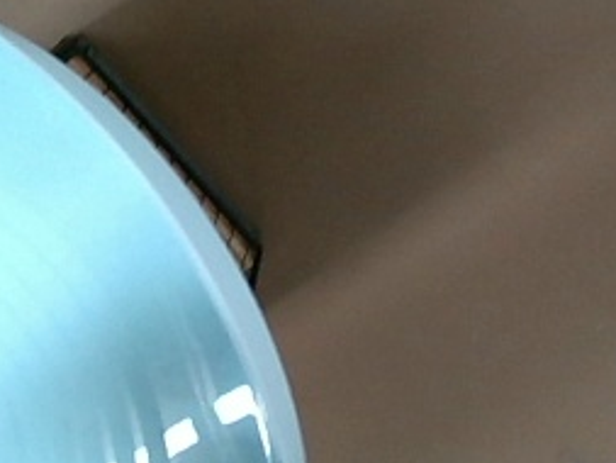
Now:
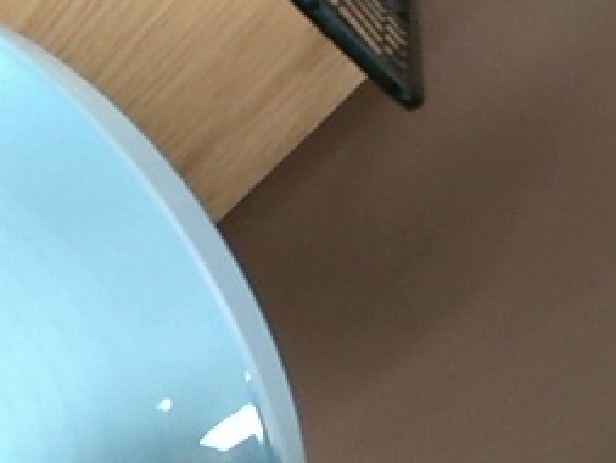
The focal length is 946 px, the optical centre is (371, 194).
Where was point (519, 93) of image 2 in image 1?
[337, 339]
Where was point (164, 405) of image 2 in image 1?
moved
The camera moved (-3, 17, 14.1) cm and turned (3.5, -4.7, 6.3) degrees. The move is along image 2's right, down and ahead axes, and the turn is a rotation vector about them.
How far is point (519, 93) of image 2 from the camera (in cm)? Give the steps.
Same point in image 1: (337, 339)
Lens distortion: small
Corrected for the turn = (337, 339) rotated by (-3.5, 4.7, -6.3) degrees = (434, 398)
Parallax in y = 398 - 93 = 305 px
Pixels from centre = 398 - 194 = 204 px
Depth = (focal length · move down - pixels from centre · move ahead) / parallax = (946 · 17 - 204 · 14.1) / 305 = (16082 - 2876.4) / 305 = 13205.6 / 305 = 43.3 cm
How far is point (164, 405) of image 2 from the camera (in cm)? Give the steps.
Same point in image 1: it moved, so can't triangulate
Estimated depth ≈ 16.5 cm
